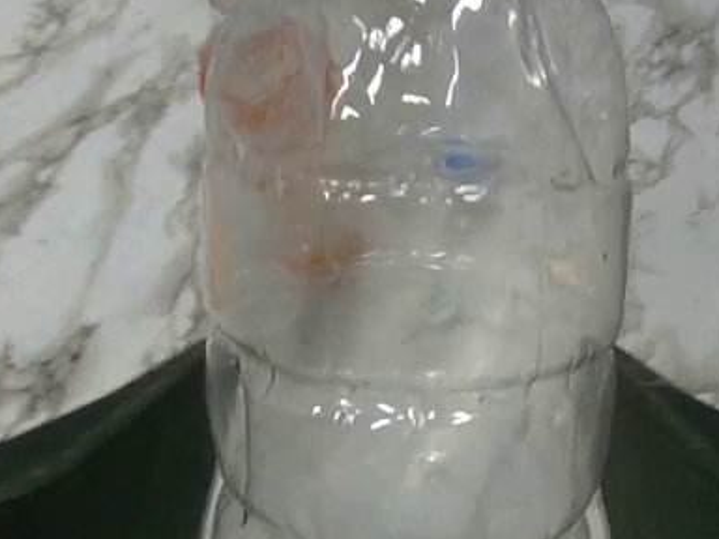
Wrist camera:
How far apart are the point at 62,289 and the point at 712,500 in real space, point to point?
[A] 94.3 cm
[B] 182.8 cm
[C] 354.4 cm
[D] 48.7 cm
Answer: D
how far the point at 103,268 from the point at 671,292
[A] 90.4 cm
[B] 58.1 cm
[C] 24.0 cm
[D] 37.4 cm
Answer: D
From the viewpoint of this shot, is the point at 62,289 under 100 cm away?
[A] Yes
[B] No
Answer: A
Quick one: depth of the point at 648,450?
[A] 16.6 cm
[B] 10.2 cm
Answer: B
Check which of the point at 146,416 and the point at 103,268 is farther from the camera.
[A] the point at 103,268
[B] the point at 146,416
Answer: A
